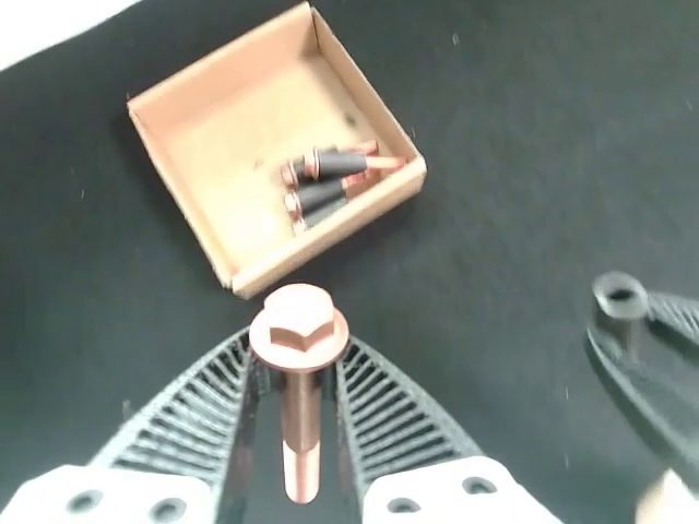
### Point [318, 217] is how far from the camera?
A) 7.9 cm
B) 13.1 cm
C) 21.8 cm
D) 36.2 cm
D) 36.2 cm

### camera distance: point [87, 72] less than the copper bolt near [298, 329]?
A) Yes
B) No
B) No

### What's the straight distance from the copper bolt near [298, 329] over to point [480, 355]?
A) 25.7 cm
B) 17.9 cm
A) 25.7 cm

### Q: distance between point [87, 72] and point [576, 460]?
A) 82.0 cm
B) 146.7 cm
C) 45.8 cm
C) 45.8 cm

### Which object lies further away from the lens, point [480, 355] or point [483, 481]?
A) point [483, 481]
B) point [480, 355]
B) point [480, 355]

